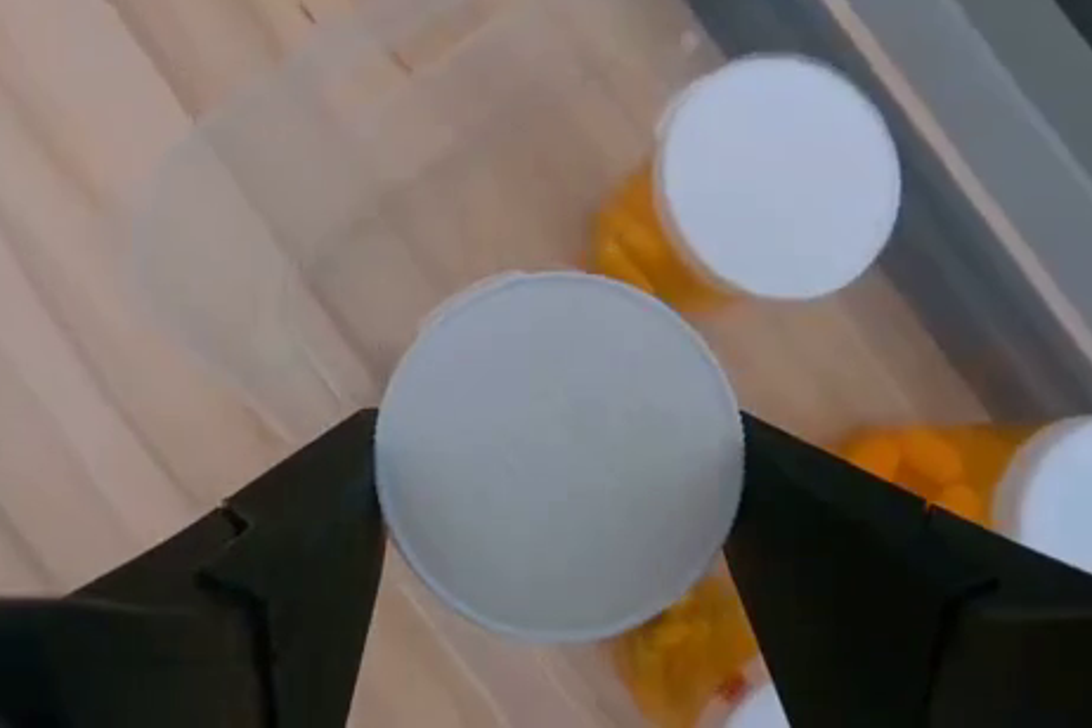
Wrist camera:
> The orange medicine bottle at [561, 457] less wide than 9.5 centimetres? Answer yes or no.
Yes.
